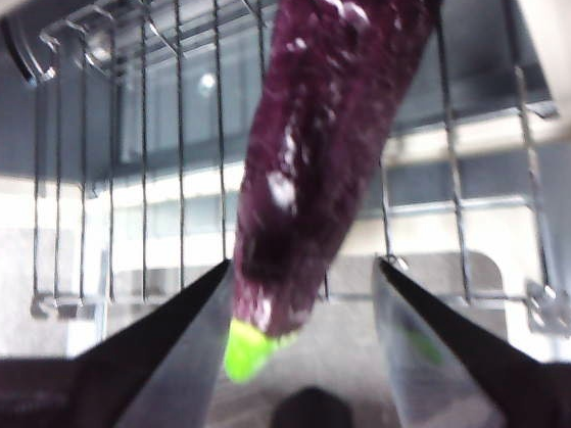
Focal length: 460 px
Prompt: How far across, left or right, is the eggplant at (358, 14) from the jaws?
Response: 1.3 cm to the right

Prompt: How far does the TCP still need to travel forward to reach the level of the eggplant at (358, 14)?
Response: ~0.7 cm

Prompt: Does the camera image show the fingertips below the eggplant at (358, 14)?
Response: yes

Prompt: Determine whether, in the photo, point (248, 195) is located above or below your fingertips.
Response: above

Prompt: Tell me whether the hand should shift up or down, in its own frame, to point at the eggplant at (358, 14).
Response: up

